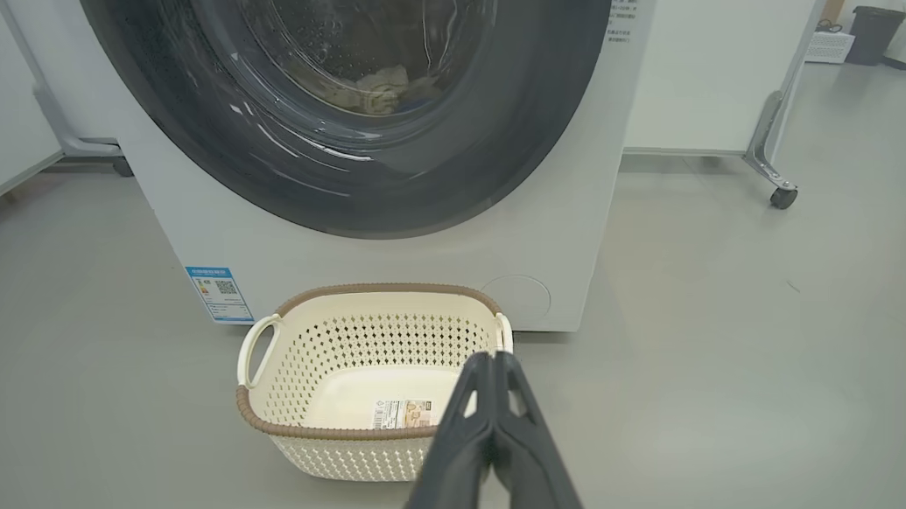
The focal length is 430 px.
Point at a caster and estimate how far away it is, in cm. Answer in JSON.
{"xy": [783, 197], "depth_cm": 104.9}
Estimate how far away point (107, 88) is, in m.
0.429
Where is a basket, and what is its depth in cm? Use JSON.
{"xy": [347, 392], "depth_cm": 60.9}
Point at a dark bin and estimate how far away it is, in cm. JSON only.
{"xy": [875, 24], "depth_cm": 247.5}
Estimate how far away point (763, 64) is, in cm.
100.8
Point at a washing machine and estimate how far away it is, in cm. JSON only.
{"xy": [370, 138], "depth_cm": 48.3}
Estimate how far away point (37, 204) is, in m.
1.032
